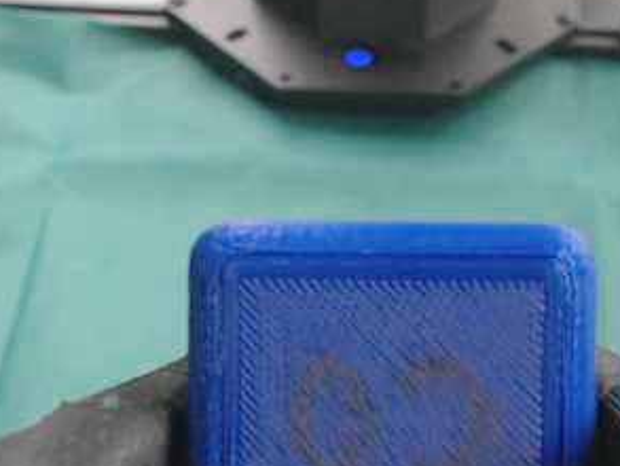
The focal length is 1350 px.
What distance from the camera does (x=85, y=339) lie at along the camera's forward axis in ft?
1.768

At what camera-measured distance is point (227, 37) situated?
0.638 m

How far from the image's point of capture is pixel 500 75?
629 millimetres

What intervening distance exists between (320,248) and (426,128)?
48.2 centimetres

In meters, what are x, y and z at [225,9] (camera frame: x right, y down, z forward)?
(-0.040, -0.106, 0.652)

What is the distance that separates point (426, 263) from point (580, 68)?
1.730ft

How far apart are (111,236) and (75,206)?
25mm

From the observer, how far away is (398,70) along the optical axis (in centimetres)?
62.6

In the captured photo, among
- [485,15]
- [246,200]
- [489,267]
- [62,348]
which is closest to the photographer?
[489,267]

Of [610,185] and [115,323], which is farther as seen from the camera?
[610,185]

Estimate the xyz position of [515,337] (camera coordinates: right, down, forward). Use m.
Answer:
(0.023, 0.011, 0.147)

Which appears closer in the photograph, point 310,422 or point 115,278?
point 310,422

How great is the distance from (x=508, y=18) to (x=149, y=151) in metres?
0.185

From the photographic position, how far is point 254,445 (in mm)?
148

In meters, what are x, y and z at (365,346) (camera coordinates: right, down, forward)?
(0.006, 0.013, 0.149)

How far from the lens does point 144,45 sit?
0.660m

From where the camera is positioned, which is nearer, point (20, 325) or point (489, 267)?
point (489, 267)

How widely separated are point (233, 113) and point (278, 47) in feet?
0.122

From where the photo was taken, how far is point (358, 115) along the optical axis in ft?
2.070

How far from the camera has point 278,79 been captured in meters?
0.619

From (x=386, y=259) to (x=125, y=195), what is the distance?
1.493 feet

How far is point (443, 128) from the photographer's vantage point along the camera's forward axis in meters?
0.627

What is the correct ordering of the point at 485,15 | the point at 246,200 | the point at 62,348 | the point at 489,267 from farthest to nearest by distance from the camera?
the point at 485,15 → the point at 246,200 → the point at 62,348 → the point at 489,267
